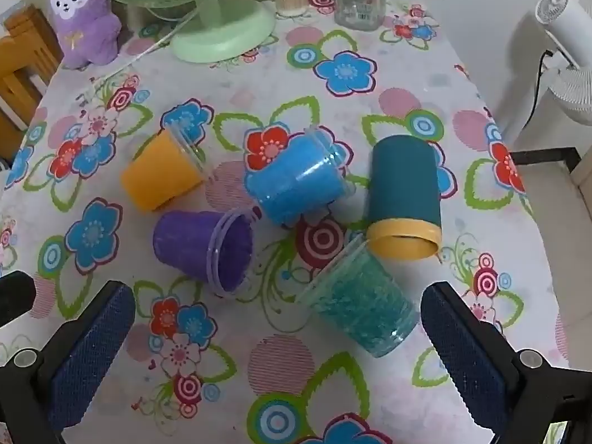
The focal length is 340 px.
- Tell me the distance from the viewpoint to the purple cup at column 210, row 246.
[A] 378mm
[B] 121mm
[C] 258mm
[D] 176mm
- [C]
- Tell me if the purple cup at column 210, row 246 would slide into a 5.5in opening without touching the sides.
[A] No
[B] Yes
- [B]
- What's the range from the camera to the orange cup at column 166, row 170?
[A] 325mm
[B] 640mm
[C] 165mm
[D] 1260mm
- [A]
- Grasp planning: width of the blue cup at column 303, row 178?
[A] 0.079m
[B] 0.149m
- [A]
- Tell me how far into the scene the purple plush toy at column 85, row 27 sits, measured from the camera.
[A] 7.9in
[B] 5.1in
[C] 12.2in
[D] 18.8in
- [D]
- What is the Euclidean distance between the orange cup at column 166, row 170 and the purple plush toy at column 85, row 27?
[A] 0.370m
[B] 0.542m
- [A]
